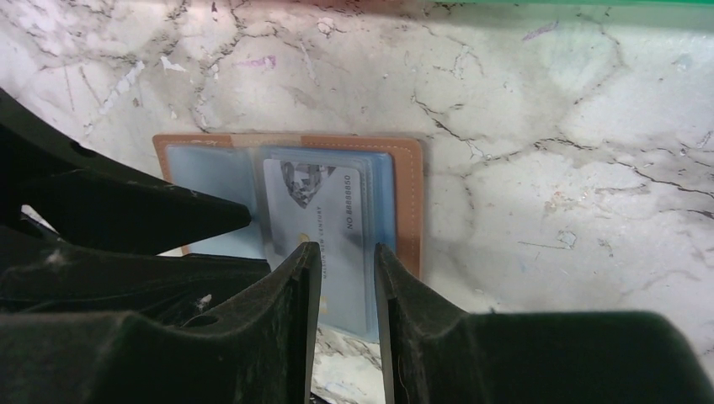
Input: To grab the light brown leather-look card holder seen at (x=402, y=147), do I steer left or right? Answer in a sentence.
Output: It's right for the light brown leather-look card holder seen at (x=402, y=147).
Input: Forward gap along the gripper's axis between gripper tips and the light brown leather-look card holder seen at (x=402, y=147)? Tell me briefly.
Output: 35 millimeters in the pointing direction.
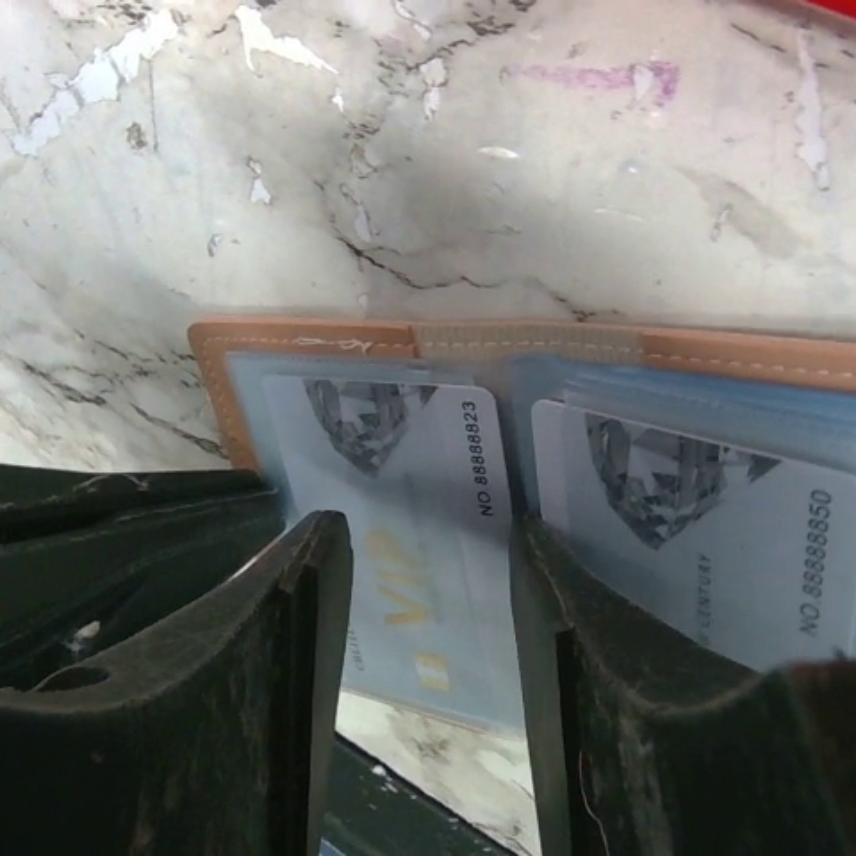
Input: To grab the pale VIP credit card seen at (x=716, y=526), do I steer left or right? Answer in a sentence.
Output: It's right for the pale VIP credit card seen at (x=716, y=526).
